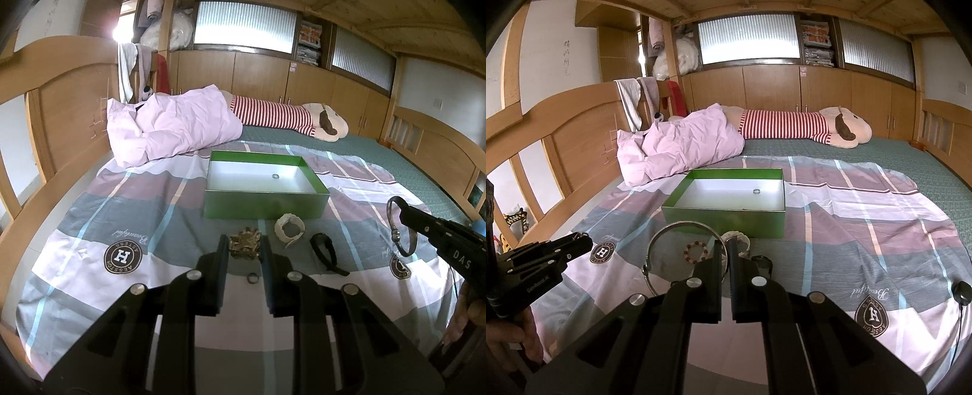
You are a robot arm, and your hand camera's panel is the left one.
Edge to edge, the green box seen at (264, 207) spans 308mm.
From the bedsheet seen at (91, 212) to the gold brooch seen at (245, 248) it is 424mm.
The z-distance from the camera to the green box seen at (264, 207) is 387mm.
The distance from the camera to the bedsheet seen at (91, 212) is 339mm.
